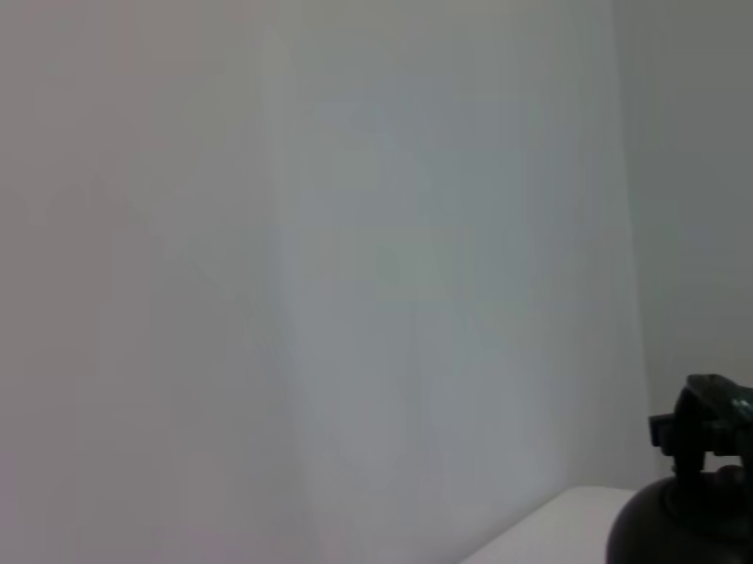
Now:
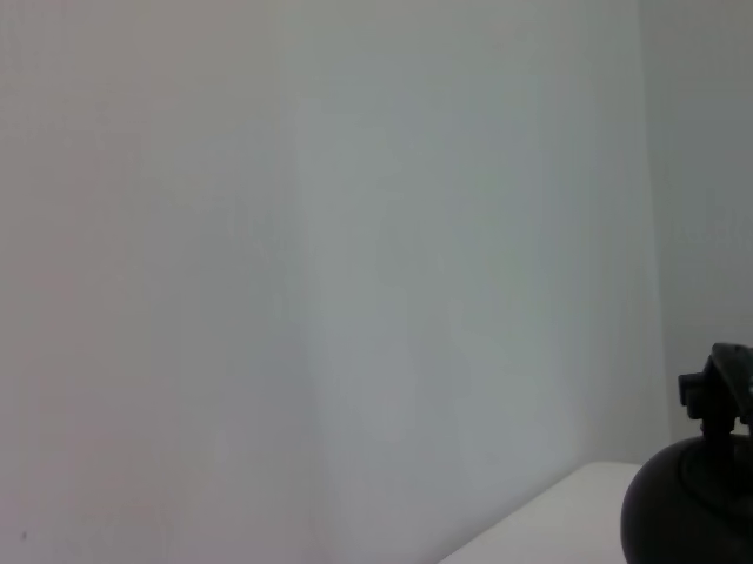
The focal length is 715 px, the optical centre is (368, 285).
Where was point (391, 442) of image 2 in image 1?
[370, 470]
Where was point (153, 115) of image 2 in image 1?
[132, 152]
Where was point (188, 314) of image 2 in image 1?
[166, 346]
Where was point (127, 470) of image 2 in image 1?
[103, 502]
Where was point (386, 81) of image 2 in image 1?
[364, 115]
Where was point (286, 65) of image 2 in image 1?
[264, 101]
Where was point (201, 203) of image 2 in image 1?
[179, 237]
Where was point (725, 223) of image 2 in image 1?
[702, 249]
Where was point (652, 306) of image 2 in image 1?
[632, 330]
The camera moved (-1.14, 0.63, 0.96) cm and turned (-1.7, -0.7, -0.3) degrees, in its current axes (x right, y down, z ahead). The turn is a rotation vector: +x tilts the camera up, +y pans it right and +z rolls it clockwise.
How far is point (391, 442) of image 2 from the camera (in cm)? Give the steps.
Match in image 1: (370, 470)
Lens distortion: small
Corrected for the turn = (370, 470) rotated by (1.7, 0.7, 0.3) degrees = (378, 448)
Disparity in x = 378 - 391 = -13 px
Pixels from centre = 378 - 368 = 10 px
Depth = (focal length * move right - pixels from centre * move ahead) / disparity = (715 * (-1.14) - 10 * 0.96) / (-13) = (-815.1 - 9.6) / (-13) = -824.7 / (-13) = 63.4 cm
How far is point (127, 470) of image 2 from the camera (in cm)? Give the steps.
Match in image 1: (103, 502)
Lens distortion: small
Corrected for the turn = (103, 502) rotated by (1.7, 0.7, 0.3) degrees = (114, 477)
Disparity in x = 114 - 127 = -13 px
Pixels from centre = 114 - 368 = -254 px
Depth = (focal length * move right - pixels from centre * move ahead) / disparity = (715 * (-1.14) - (-254) * 0.96) / (-13) = (-815.1 - (-243.84)) / (-13) = -571.26 / (-13) = 43.9 cm
